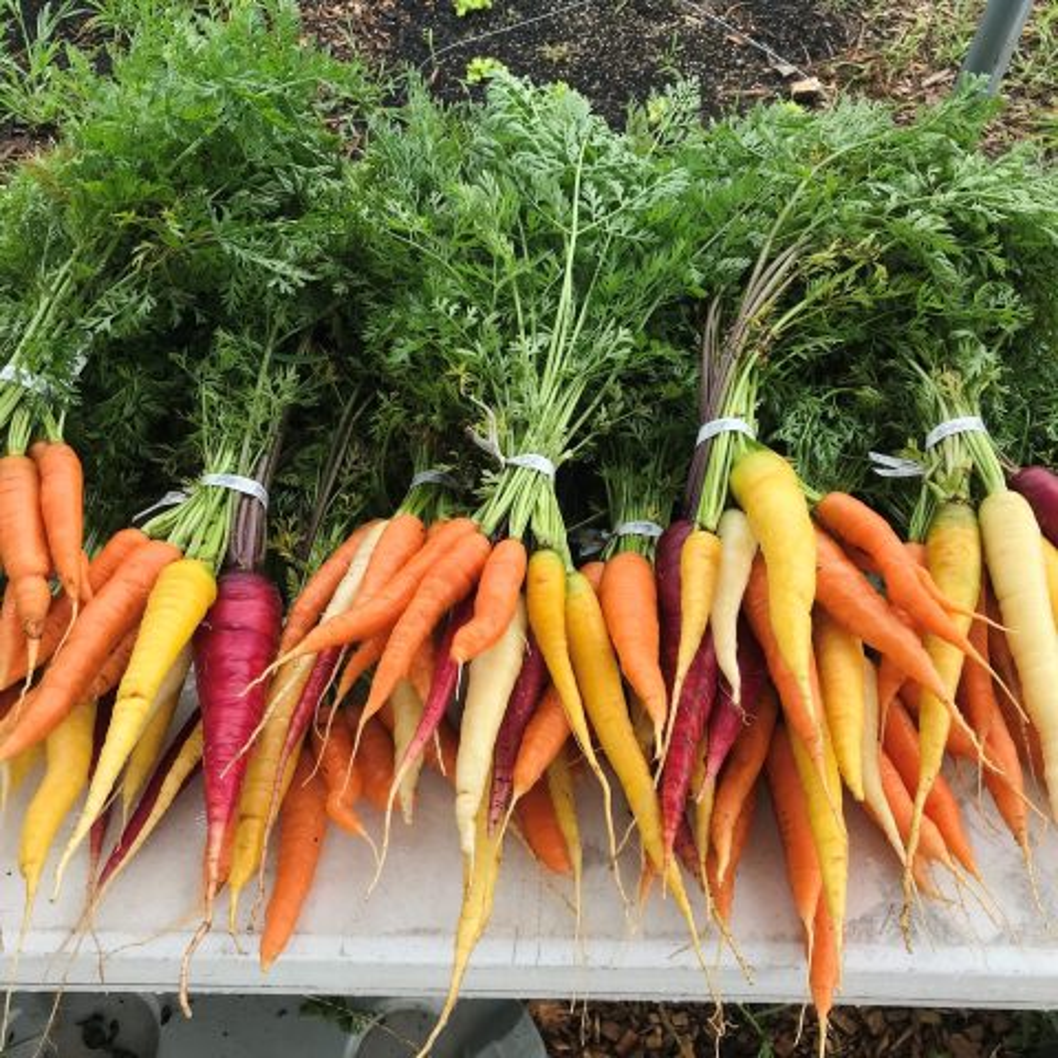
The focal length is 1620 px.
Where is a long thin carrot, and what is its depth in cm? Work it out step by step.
Pixel: (294, 858)
Endpoints: (267, 968), (311, 761)
Span in pixels = sqrt((311 - 267)**2 + (968 - 761)**2) = 212 px
True span ~ 9.8 cm
Depth = focal length * true span / span in pixels = 1620 * 9.8 / 212 = 74.9 cm
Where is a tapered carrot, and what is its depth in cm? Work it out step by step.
Pixel: (794, 832)
Endpoints: (776, 726), (810, 959)
Span in pixels = sqrt((810 - 776)**2 + (959 - 726)**2) = 235 px
True span ~ 10.9 cm
Depth = focal length * true span / span in pixels = 1620 * 10.9 / 235 = 75.1 cm
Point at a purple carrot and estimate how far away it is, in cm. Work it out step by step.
Pixel: (230, 697)
Endpoints: (208, 922), (247, 574)
Span in pixels = sqrt((247 - 208)**2 + (922 - 574)**2) = 350 px
True span ~ 16.5 cm
Depth = focal length * true span / span in pixels = 1620 * 16.5 / 350 = 76.4 cm
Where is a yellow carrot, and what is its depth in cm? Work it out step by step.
Pixel: (144, 677)
Endpoints: (56, 889), (197, 563)
Span in pixels = sqrt((197 - 56)**2 + (889 - 563)**2) = 355 px
True span ~ 16.4 cm
Depth = focal length * true span / span in pixels = 1620 * 16.4 / 355 = 74.8 cm
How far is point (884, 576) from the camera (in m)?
0.768
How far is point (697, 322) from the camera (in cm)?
88.7
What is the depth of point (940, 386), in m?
0.833
